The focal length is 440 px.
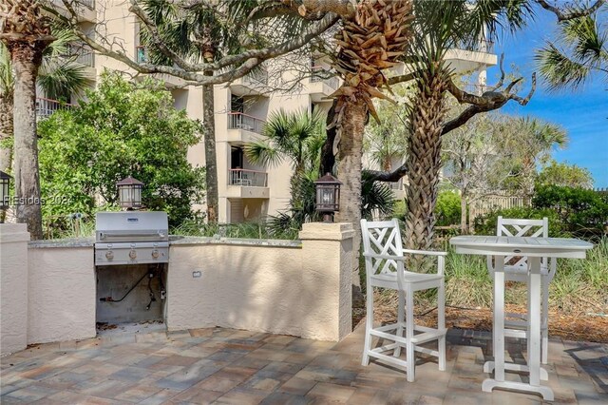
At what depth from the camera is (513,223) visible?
177 inches

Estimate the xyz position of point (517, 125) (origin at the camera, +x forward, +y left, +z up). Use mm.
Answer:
(17344, -8415, 3018)

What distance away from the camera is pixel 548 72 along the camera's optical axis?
9.40 m

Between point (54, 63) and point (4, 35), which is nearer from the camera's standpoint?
point (4, 35)

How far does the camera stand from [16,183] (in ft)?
20.0

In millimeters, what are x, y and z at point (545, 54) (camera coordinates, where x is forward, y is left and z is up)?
(9367, -5152, 3148)

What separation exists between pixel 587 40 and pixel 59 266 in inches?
383

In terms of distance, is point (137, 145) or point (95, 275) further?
point (137, 145)

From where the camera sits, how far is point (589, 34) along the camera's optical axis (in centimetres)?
836

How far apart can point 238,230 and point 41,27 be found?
4.15 meters

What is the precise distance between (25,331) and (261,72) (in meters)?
7.91

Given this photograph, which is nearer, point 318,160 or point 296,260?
point 296,260

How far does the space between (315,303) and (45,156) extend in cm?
652

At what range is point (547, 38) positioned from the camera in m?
9.10

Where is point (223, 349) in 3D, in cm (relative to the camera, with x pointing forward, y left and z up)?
(430, 78, -143)

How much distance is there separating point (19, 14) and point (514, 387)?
735 cm

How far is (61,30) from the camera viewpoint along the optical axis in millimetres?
8938

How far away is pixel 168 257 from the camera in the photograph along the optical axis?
4793 mm

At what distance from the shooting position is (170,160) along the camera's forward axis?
29.9 feet

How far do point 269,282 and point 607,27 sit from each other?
8.18 metres

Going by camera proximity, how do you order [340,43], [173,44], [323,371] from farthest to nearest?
[173,44]
[340,43]
[323,371]

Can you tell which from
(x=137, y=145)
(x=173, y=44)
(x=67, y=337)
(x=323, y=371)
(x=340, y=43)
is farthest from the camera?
(x=173, y=44)

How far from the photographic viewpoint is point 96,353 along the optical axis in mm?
4168
